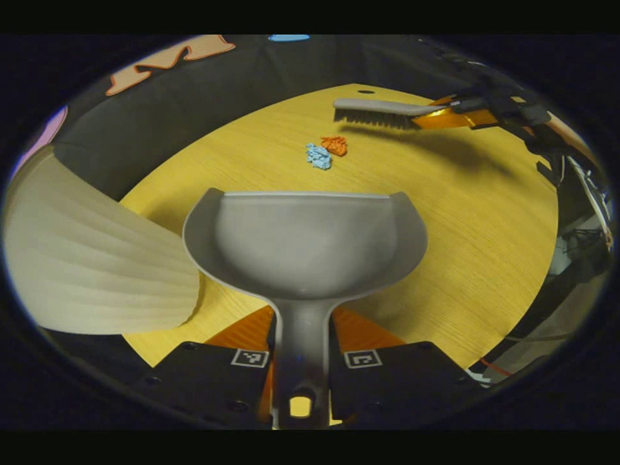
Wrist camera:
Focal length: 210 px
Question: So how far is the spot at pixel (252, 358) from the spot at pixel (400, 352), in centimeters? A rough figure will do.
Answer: It comes to 6 centimeters.

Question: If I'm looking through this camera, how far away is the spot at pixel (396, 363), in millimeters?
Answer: I'd estimate 57 millimeters.

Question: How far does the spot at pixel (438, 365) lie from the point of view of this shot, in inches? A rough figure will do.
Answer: Maybe 2 inches.

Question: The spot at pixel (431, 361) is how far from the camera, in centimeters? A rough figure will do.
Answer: Depth: 5 centimeters.

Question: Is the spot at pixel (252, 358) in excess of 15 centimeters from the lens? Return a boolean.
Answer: false

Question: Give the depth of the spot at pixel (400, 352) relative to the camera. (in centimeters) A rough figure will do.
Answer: I'd estimate 6 centimeters.

